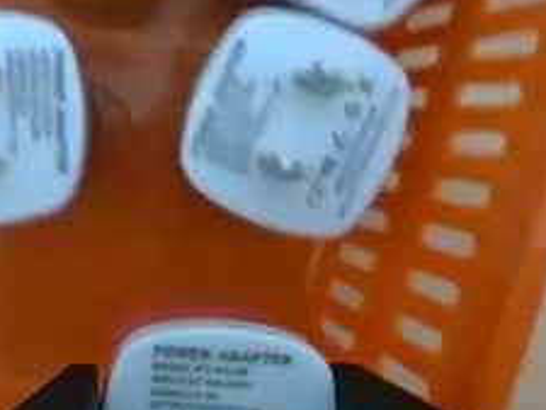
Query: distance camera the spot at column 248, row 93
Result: about 11.7 cm
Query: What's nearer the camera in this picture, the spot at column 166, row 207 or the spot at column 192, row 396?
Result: the spot at column 192, row 396
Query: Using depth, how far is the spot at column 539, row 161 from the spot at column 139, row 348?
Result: about 5.5 cm
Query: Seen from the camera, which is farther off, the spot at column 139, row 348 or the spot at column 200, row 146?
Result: the spot at column 200, row 146
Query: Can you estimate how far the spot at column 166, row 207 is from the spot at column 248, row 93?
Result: about 4.1 cm
